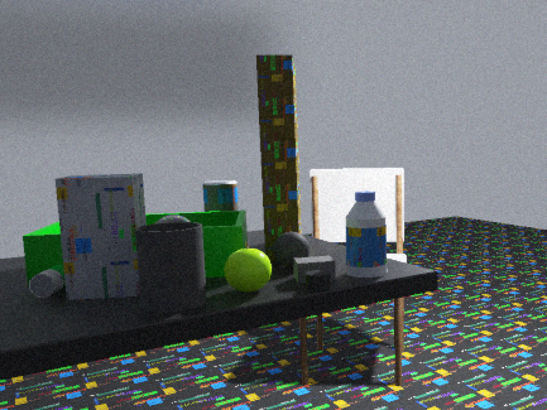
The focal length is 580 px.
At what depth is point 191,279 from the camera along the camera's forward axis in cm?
72.2

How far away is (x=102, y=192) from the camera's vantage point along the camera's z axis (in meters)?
0.783

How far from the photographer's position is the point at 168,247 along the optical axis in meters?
0.708

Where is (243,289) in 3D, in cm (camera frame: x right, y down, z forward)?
(-3.8, 11.1, 77.3)

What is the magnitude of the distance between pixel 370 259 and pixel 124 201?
13.39 inches

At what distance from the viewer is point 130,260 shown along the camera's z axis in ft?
2.600

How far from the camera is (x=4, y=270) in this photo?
1.016 meters

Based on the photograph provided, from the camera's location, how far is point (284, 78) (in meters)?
0.944

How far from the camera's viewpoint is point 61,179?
0.781m

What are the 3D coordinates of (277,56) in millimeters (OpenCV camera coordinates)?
(8, -237, 941)

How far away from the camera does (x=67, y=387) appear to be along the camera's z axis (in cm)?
251.0

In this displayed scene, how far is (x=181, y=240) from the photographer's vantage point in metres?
0.711

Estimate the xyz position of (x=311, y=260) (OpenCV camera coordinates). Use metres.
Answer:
(0.054, 0.079, 0.827)

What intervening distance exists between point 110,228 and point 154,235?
0.350 feet

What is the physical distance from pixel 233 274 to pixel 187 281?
69 mm
